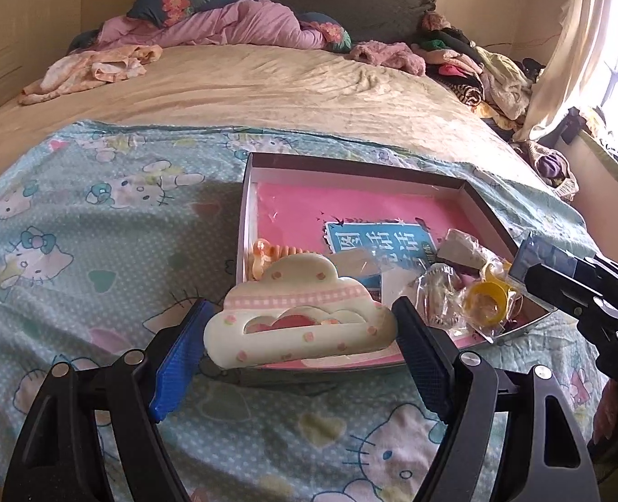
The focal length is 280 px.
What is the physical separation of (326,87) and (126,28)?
983 mm

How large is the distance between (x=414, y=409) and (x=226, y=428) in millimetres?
131

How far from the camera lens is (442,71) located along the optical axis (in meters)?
1.281

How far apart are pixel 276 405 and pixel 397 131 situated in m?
0.542

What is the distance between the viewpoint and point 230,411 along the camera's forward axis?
5.84 inches

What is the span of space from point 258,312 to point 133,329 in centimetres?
13.3

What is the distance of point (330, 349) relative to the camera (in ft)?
0.306

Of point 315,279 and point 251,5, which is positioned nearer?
point 315,279

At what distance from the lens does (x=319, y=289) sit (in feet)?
0.342

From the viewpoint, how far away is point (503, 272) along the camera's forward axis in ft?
0.676

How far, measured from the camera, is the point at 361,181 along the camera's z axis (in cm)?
32.4

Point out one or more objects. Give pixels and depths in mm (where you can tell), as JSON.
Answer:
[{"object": "shallow box", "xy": [251, 169]}, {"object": "beige bed", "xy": [256, 78], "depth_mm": 623}, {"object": "pink quilt", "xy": [233, 24], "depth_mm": 969}, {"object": "orange hair clip", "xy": [269, 255]}, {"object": "blue printed card", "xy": [379, 242], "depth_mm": 272}, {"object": "Hello Kitty sheet", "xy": [74, 237], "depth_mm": 205}]

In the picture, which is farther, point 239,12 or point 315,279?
point 239,12

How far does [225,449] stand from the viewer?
134mm

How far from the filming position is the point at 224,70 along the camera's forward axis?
0.658 meters

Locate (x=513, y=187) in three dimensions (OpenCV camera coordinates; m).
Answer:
(0.442, -0.127, 0.474)

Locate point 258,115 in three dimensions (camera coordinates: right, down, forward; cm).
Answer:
(-8.8, -23.5, 44.1)

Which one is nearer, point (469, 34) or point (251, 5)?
point (251, 5)
